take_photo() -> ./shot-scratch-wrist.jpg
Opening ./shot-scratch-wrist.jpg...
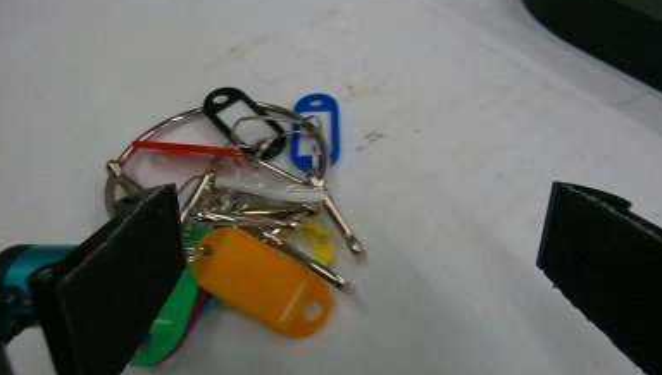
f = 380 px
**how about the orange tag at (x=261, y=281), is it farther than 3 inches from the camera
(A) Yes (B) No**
(A) Yes

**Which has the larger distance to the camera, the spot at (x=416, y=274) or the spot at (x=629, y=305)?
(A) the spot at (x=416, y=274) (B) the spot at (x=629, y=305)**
(A) the spot at (x=416, y=274)

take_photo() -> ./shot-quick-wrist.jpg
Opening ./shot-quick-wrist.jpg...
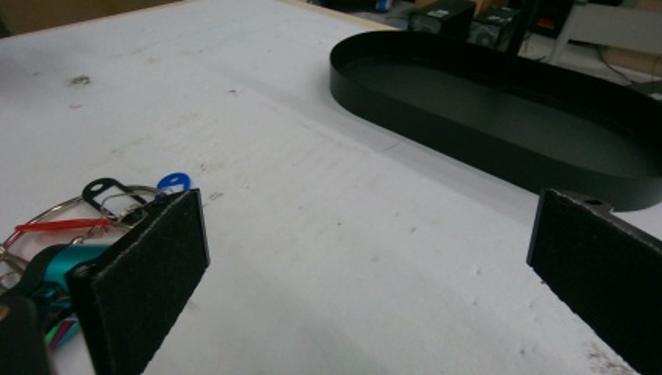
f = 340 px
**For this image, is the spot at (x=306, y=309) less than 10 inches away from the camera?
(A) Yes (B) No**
(A) Yes

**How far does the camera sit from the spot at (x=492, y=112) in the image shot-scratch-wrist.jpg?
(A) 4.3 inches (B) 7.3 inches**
(B) 7.3 inches

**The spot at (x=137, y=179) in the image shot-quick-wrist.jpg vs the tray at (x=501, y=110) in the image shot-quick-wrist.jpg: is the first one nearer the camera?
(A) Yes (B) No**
(A) Yes

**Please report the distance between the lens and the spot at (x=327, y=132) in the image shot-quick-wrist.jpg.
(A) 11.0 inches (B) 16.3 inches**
(A) 11.0 inches

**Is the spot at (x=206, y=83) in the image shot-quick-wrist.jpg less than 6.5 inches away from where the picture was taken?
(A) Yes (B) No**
(B) No

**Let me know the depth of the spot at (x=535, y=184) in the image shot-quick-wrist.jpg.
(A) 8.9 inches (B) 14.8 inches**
(A) 8.9 inches

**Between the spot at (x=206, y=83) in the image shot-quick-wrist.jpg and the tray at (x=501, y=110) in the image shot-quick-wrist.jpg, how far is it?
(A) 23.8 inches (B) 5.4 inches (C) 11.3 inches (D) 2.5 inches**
(C) 11.3 inches

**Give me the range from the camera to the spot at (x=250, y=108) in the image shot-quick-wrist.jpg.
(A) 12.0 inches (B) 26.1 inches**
(A) 12.0 inches

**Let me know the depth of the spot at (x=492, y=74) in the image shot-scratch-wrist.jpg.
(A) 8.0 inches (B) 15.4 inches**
(A) 8.0 inches

